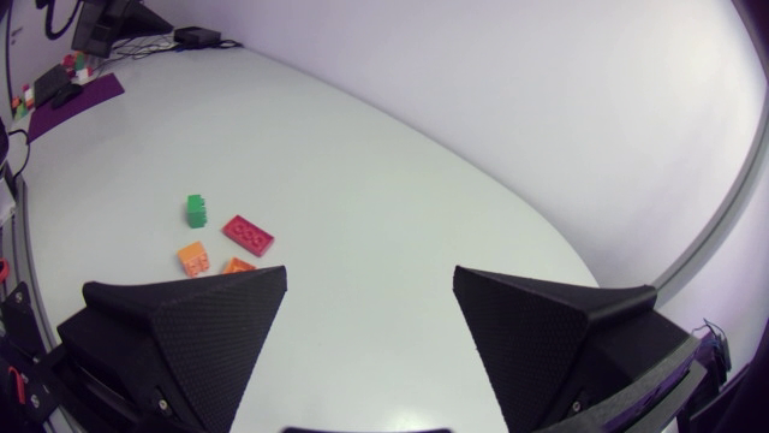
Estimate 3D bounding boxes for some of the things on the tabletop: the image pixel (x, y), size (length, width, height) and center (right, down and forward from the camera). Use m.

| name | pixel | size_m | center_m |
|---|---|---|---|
| green toy brick | [196, 208] | [0.032, 0.026, 0.030] | [-0.242, 0.000, 0.295] |

